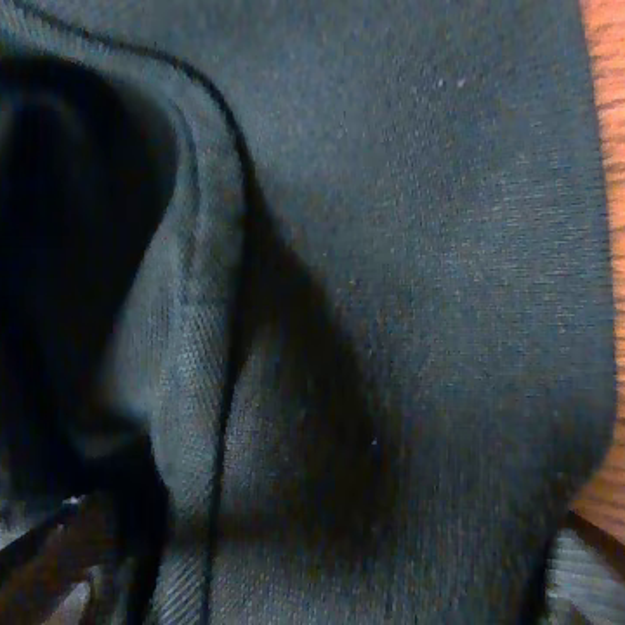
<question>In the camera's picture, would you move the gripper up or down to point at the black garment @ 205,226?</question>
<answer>To line up on the black garment @ 205,226, the camera view shows the gripper should go up.</answer>
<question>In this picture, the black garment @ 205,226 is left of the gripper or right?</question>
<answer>The lateral correction needed for the black garment @ 205,226 is to the left.</answer>
